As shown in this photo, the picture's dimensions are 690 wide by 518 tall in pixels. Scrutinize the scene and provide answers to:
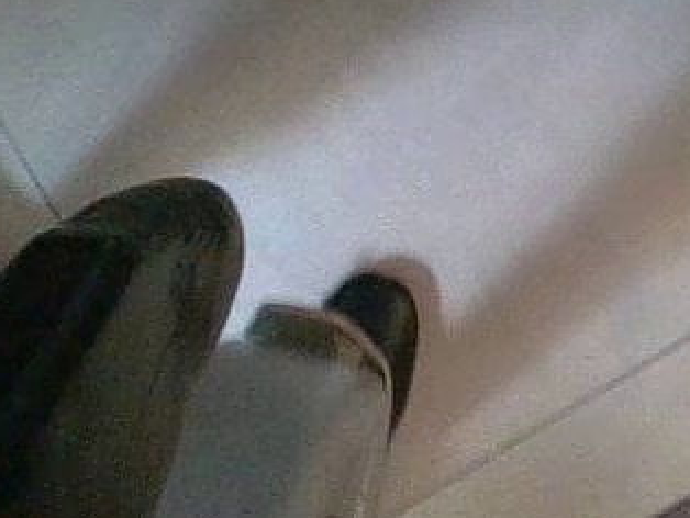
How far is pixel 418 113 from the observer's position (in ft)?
2.042

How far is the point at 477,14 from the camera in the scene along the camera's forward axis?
601mm

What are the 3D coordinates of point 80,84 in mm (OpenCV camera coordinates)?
(-189, -127, 655)

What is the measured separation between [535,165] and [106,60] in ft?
1.035

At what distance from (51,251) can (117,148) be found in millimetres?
602

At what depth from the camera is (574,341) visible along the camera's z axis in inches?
24.72

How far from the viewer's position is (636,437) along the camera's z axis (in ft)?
2.075

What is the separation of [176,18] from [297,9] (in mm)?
87

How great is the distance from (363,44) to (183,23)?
129 millimetres

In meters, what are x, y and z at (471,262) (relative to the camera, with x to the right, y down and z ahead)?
(0.091, 0.002, 0.631)

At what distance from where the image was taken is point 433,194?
0.629 meters

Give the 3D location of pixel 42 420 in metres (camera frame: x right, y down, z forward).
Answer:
(-0.020, 0.011, 0.065)

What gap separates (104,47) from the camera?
0.647 metres

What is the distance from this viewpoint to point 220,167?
65.3 cm

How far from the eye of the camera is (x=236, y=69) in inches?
25.05

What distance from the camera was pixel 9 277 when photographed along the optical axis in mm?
77

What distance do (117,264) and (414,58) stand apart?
1.845 feet

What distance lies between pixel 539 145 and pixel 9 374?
572 mm
